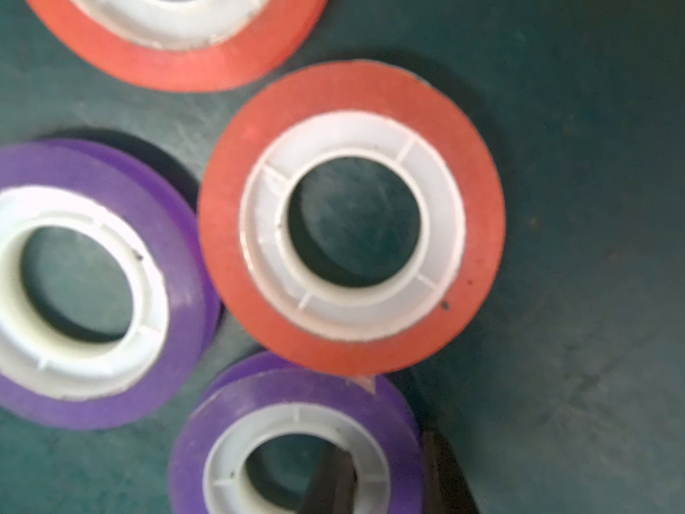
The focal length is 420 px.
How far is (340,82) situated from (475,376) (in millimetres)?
64

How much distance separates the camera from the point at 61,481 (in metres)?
0.11

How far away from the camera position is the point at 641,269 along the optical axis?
83 mm

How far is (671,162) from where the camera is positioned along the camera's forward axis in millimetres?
77

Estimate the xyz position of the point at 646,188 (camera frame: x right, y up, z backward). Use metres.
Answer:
(0.060, 0.013, -0.078)

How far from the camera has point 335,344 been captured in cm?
8.3

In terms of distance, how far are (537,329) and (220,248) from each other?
67 mm

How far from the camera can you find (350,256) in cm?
8.7

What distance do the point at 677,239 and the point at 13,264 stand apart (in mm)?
132

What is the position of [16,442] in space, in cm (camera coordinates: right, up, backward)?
(-7.4, -3.9, -10.5)

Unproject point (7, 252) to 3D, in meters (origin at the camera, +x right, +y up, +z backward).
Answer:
(-0.063, 0.001, -0.085)

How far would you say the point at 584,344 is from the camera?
89 millimetres

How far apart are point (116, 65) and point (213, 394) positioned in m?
0.06

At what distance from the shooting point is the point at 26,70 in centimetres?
7.9

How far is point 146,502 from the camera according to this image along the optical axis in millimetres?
109

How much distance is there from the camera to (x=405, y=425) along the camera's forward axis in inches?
3.42

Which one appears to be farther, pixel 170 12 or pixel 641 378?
pixel 641 378

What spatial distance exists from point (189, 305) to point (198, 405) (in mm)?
21

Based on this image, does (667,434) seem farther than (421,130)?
Yes

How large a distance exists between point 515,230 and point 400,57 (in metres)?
0.04
